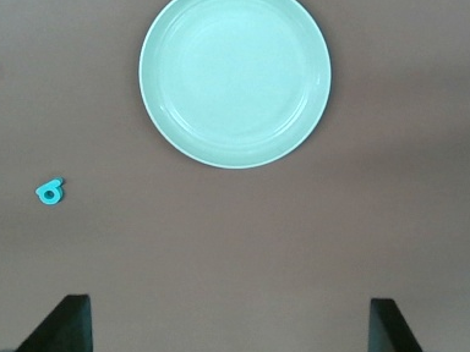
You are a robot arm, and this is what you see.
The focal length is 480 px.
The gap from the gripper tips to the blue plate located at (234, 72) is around 15 inches.
